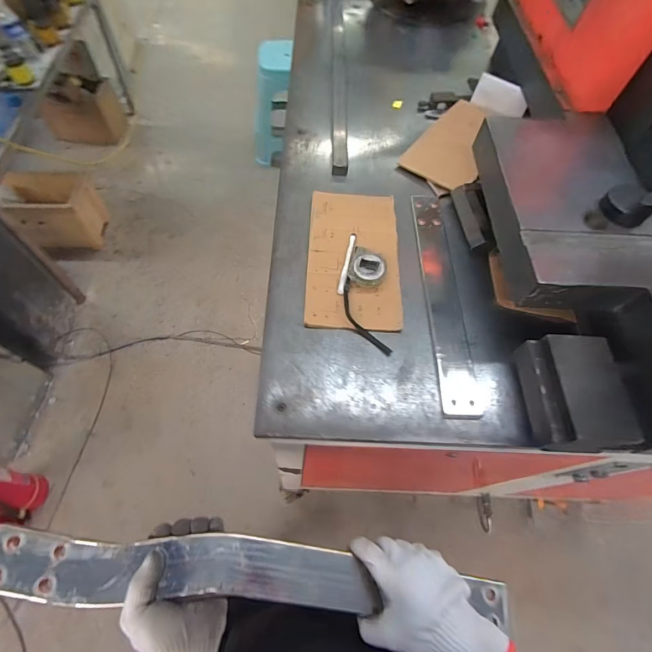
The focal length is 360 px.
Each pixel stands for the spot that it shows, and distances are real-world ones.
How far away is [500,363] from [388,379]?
193 millimetres

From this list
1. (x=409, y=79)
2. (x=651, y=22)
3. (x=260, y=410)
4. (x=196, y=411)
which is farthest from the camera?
(x=196, y=411)

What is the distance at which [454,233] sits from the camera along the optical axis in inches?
29.29

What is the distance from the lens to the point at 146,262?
173.4cm

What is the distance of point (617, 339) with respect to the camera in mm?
570

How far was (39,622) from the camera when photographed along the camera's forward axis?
0.99 metres

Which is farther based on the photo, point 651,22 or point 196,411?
point 196,411

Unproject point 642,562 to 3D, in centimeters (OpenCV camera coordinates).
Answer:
(115.5, 87.9, 131.4)

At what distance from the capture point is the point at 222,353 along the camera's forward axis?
5.088 ft

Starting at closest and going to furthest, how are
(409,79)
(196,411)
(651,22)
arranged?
(651,22), (409,79), (196,411)

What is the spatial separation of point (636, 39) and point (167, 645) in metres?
1.09

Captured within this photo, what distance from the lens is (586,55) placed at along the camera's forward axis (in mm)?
758

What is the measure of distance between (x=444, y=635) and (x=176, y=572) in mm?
271

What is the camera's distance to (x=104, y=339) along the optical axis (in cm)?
152.3

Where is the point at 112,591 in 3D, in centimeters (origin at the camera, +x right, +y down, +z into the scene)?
(-21.6, 26.8, 32.4)

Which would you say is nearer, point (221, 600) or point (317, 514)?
point (221, 600)

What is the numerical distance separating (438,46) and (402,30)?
5.19 inches

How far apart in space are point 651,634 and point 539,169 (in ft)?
5.28

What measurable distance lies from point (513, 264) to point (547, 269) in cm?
5.7

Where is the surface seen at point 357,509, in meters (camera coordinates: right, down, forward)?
(0.111, 0.693, 1.287)

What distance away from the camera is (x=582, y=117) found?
29.66 inches

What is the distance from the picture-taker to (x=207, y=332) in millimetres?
1600

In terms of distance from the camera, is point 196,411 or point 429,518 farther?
point 196,411
